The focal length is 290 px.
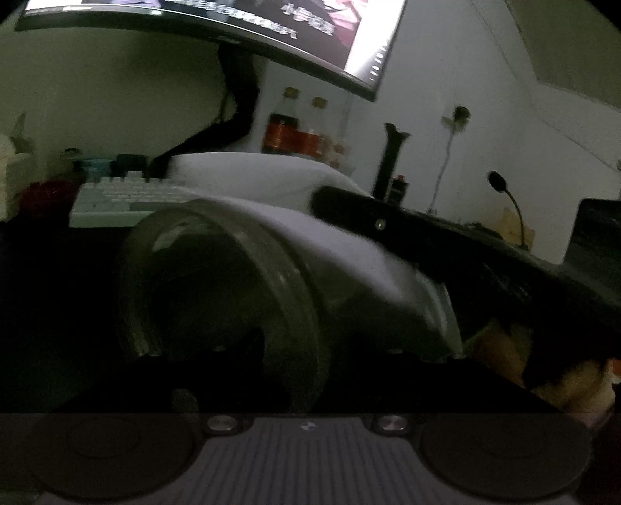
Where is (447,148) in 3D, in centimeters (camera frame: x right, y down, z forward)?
(59.3, -51.9, 103.7)

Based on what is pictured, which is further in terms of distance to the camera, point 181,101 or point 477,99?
point 477,99

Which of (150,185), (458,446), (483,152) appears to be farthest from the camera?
(483,152)

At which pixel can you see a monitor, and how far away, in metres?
(271, 23), 0.296 metres

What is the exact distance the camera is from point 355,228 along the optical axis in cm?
13.6

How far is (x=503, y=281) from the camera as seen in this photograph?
0.089 m

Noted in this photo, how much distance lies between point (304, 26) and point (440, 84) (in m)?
0.844

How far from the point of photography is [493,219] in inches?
53.36

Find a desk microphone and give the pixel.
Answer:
[497, 180]

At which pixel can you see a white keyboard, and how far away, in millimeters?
[120, 198], 305 millimeters

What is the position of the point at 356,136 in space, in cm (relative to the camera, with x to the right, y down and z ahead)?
(15.0, -40.5, 79.8)

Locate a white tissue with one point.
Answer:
[294, 202]

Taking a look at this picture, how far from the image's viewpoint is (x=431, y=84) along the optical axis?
0.852 metres

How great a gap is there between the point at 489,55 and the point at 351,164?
111.0cm

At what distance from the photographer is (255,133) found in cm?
62.3

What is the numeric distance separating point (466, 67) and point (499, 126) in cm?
47.3

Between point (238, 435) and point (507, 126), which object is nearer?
point (238, 435)

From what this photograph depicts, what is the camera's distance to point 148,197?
13.04 inches

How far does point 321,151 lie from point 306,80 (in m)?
0.242

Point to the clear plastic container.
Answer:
[241,295]

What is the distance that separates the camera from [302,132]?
53.8cm

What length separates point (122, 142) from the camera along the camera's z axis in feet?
1.526
